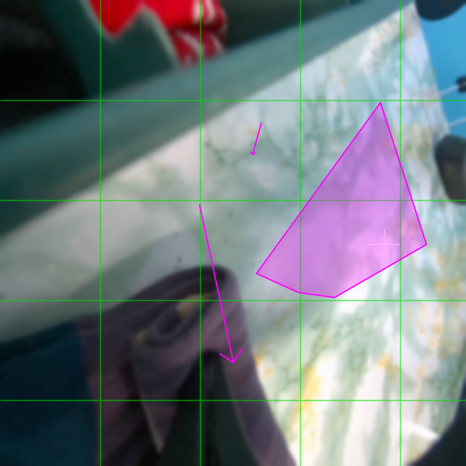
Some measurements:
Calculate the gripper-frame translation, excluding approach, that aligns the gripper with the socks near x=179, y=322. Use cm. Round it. 1 centimetre to the left, 2 centimetres up
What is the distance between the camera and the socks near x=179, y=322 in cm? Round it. 9 centimetres
